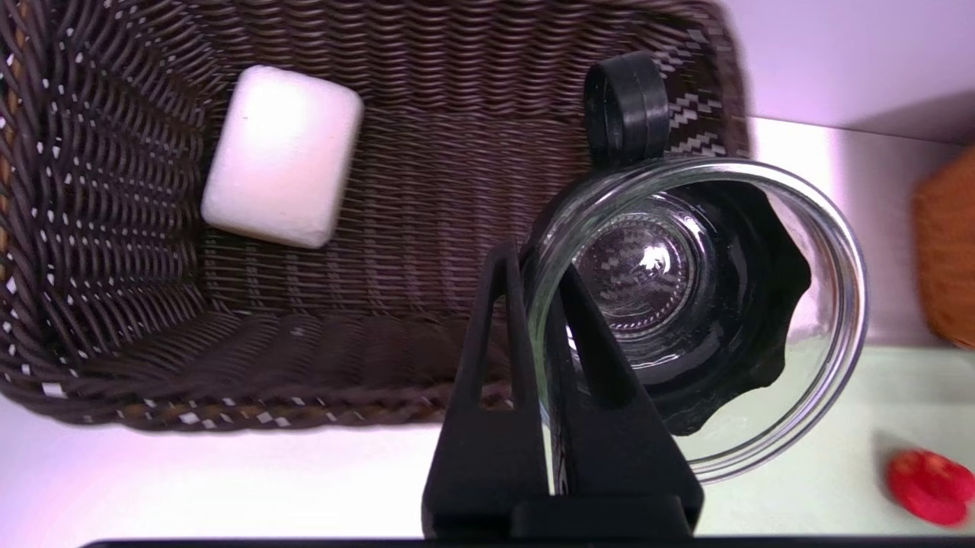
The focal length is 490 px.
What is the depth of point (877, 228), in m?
0.375
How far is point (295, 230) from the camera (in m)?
0.240
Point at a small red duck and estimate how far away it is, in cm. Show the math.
Location: (928, 486)
Edges: (916, 517), (941, 455)
Apparent span = √((941 − 916)² + (517 − 455)²) = 67 px
Physical span ≈ 4.5 cm
Depth = focal length × physical span ÷ apparent span = 490 × 4.5 ÷ 67 = 32.9 cm
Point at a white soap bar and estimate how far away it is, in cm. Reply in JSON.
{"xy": [282, 156], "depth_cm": 24.2}
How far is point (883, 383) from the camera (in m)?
0.352
